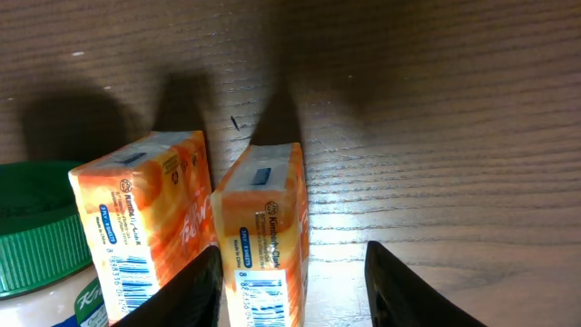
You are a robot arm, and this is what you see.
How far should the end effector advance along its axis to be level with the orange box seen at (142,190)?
Estimated 0.006m.
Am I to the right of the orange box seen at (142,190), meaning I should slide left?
Yes.
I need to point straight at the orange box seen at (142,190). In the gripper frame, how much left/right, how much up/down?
The gripper should go 0.044m to the left and 0.026m up.
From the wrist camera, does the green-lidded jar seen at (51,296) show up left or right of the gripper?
Left, I think.
